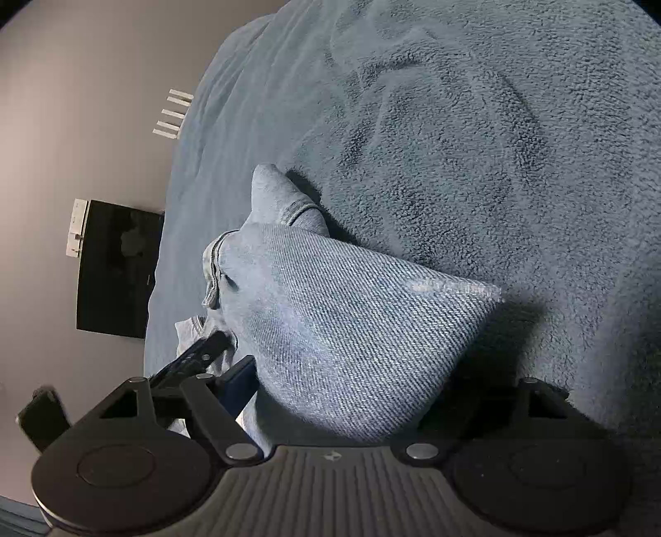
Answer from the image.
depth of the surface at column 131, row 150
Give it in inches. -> 47.7in
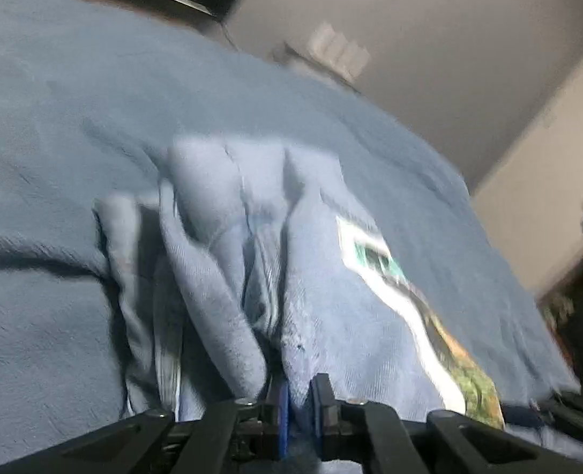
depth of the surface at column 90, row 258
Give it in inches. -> 10.3in
